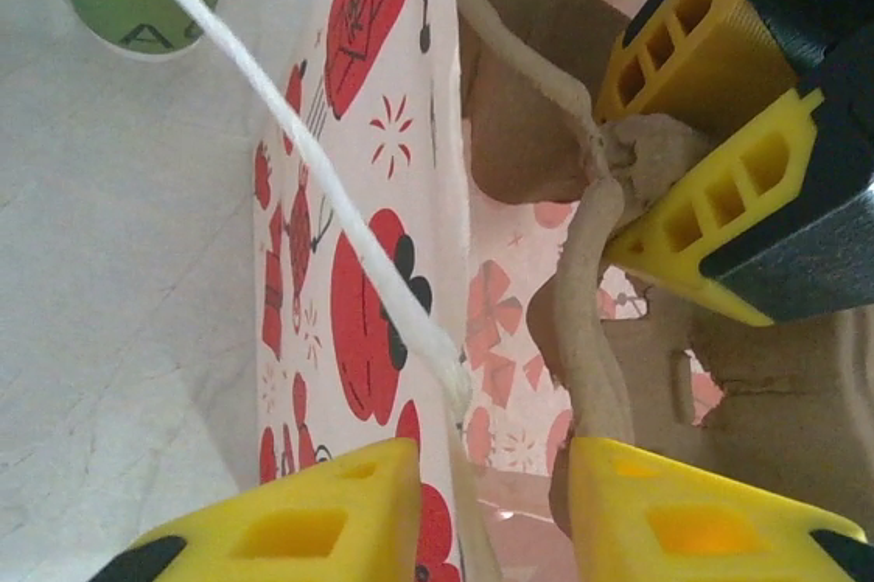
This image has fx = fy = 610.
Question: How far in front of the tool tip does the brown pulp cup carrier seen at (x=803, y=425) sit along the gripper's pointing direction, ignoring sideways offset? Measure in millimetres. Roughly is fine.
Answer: 50

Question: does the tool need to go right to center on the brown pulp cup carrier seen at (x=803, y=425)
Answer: yes

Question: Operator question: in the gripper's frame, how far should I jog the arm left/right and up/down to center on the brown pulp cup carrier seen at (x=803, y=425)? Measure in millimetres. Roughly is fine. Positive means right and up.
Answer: 79, -38

